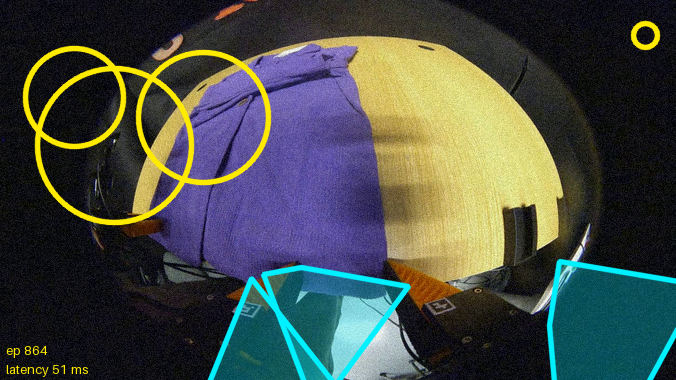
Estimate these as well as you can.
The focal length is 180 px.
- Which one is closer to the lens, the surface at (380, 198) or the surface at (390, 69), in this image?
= surface at (380, 198)
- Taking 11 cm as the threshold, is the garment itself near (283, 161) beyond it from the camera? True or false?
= True
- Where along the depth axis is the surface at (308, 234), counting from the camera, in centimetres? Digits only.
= 14.5
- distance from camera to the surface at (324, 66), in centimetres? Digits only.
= 21.5
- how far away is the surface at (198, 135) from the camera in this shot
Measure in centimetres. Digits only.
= 20.6
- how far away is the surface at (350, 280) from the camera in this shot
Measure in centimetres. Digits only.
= 13.4
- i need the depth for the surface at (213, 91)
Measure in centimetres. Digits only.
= 27.4
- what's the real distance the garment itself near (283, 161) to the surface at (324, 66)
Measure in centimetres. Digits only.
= 20.7
